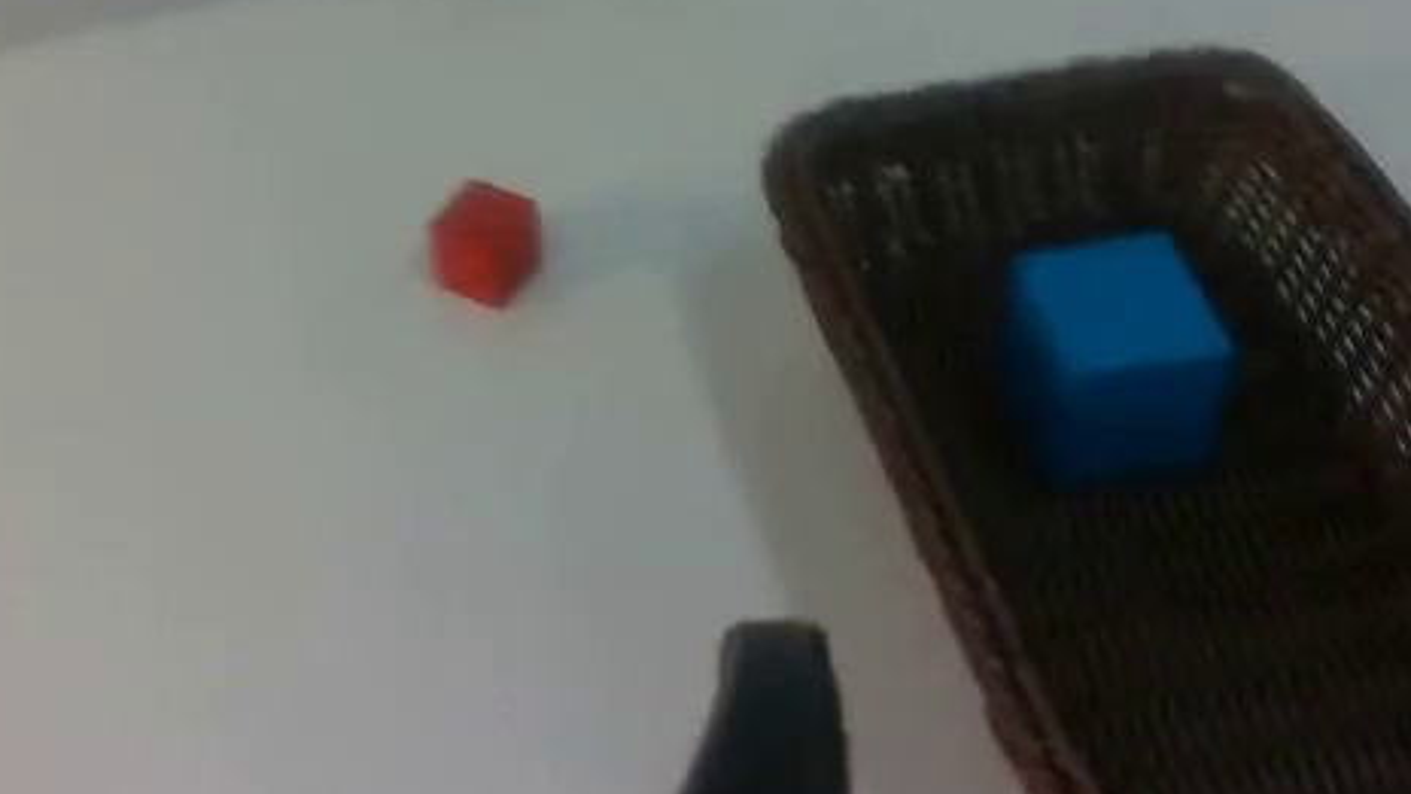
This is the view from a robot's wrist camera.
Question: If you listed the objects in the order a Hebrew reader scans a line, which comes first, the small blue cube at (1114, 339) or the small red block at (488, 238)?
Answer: the small blue cube

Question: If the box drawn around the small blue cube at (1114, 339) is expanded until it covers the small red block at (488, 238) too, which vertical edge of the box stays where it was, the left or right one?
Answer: right

